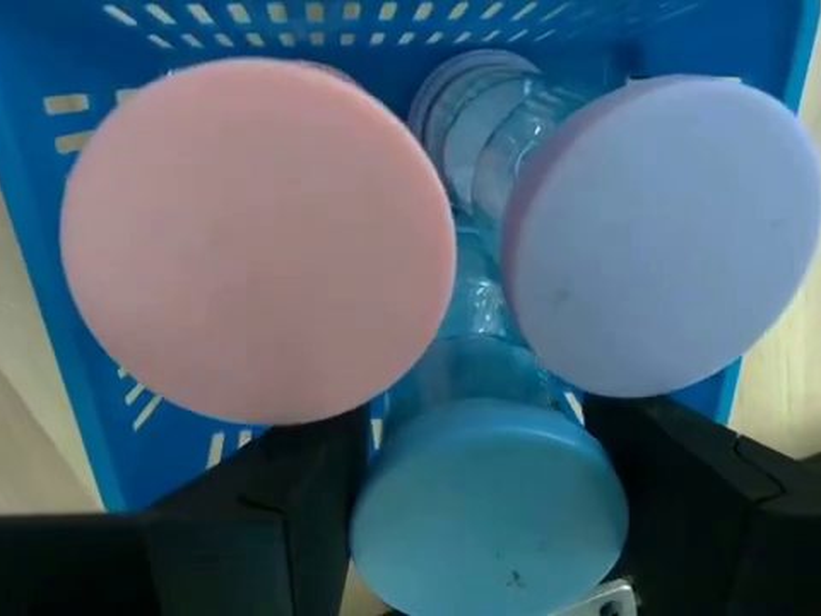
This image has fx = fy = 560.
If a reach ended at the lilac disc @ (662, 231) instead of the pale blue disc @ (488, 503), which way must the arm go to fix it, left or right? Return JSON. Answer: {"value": "left"}
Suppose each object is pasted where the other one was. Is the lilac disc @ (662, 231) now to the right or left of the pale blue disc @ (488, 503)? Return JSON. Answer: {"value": "left"}
